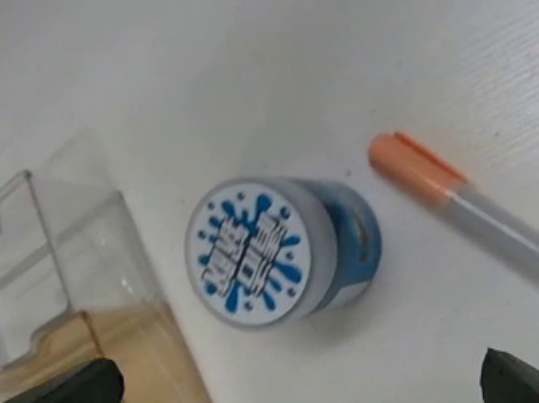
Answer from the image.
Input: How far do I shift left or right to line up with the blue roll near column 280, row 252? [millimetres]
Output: left 11 millimetres
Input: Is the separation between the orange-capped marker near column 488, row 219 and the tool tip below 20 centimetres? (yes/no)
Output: yes
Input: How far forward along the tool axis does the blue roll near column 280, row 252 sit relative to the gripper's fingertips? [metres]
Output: 0.092 metres
